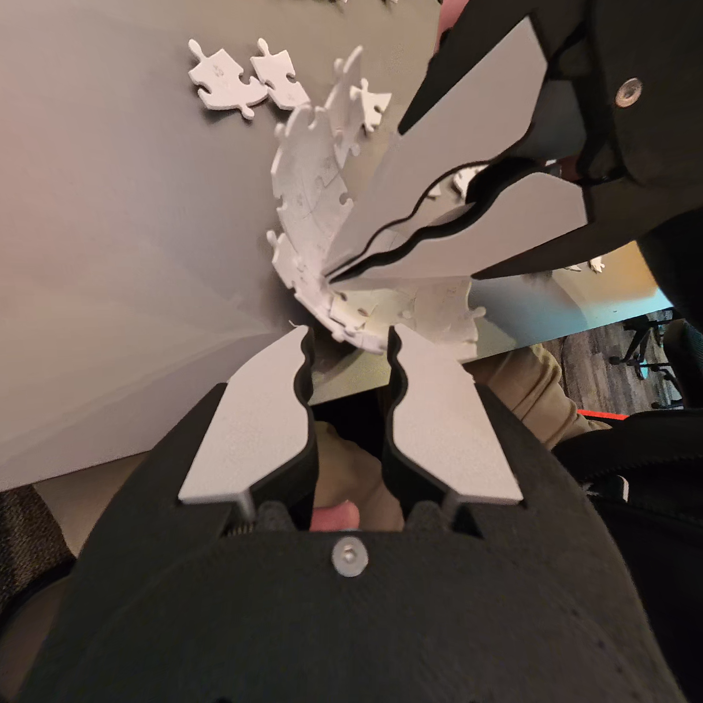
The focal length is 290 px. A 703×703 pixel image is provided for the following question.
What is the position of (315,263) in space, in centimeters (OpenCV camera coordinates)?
(-1.7, -4.2, 14.2)

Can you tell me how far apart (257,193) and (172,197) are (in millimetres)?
38

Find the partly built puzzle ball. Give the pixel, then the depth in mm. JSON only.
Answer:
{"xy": [308, 197], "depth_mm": 133}

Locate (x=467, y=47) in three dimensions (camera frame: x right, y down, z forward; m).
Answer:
(0.033, -0.087, 0.084)

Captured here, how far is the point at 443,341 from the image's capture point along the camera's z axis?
0.512 ft

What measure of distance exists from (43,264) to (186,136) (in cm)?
7.8

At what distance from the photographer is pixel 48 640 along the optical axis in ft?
0.143

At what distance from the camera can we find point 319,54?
0.575 ft

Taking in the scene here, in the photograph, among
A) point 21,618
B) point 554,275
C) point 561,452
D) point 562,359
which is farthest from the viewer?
point 562,359

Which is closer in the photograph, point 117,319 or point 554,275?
point 117,319

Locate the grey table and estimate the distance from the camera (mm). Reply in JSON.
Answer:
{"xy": [114, 228], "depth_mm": 110}

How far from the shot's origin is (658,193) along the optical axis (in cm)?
9.5

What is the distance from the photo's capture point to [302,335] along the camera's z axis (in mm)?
116

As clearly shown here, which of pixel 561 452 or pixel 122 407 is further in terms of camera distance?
pixel 561 452

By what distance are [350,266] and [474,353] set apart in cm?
7.6

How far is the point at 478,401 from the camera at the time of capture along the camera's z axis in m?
0.085

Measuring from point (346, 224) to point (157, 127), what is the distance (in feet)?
0.289

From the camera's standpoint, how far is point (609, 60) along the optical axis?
0.078 meters

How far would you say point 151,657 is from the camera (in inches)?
1.54
